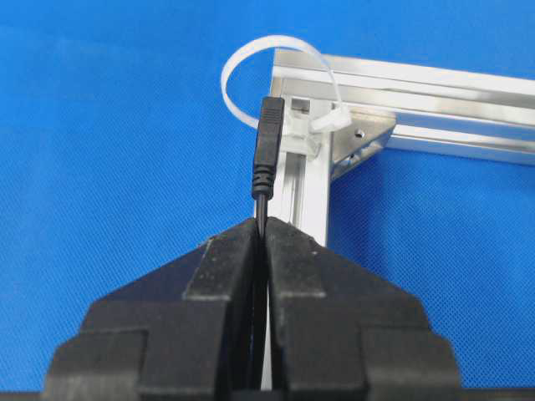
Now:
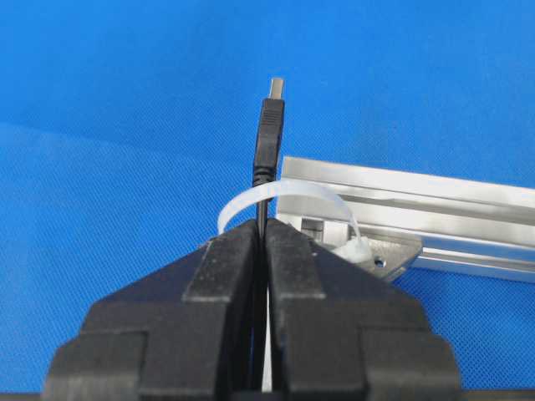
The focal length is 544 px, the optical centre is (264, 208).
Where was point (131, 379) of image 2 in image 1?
on the gripper
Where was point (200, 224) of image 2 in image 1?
[204, 118]
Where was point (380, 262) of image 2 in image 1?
[359, 135]
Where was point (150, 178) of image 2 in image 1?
[160, 81]
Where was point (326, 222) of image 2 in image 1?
[313, 101]
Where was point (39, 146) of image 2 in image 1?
[62, 55]
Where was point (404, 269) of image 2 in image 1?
[378, 145]
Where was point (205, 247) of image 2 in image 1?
on the gripper
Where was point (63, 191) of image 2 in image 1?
[84, 91]
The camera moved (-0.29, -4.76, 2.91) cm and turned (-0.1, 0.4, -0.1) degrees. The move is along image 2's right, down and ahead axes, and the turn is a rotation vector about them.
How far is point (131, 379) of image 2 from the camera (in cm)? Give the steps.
In image 1: it moves with the camera, so can't triangulate
Depth by eye ≈ 7.7 cm
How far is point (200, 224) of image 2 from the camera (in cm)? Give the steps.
In image 1: (204, 118)
Lens distortion: small
With the camera's turn undone = (204, 118) rotated by (0.1, -0.4, 0.1) degrees = (200, 117)
Parallax in y = 117 - 224 = -107 px
Pixels from centre = 117 - 208 = -91 px
Depth = (focal length × move down - pixels from centre × move ahead) / parallax = (544 × (-4.76) - (-91) × 2.91) / (-107) = (-2589.44 - (-264.81)) / (-107) = -2324.63 / (-107) = 21.7 cm
